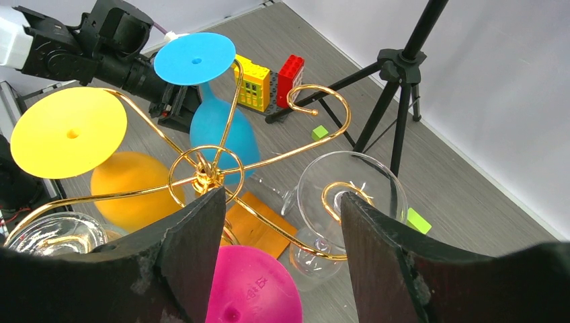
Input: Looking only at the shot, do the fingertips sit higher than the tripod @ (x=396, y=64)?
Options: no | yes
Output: no
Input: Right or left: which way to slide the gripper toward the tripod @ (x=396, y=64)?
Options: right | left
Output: right
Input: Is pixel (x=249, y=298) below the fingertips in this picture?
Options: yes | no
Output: yes
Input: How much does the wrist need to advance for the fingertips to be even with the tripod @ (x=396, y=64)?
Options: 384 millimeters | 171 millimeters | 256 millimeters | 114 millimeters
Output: 256 millimeters
